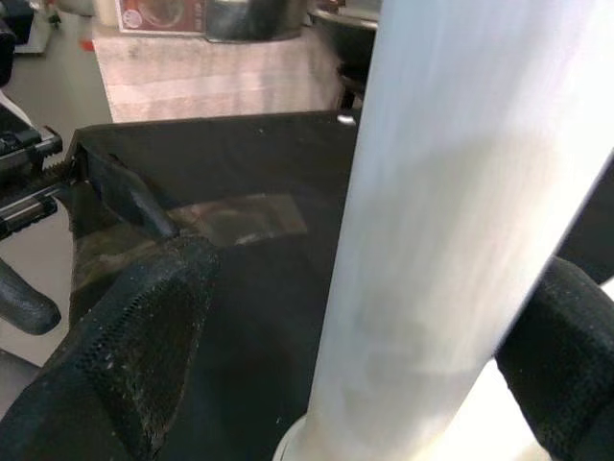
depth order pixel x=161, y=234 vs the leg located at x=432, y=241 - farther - Pixel x=161, y=234
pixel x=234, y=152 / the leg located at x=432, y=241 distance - 14.7 in
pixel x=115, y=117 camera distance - 29.9 in
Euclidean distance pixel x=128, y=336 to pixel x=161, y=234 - 5.7 in
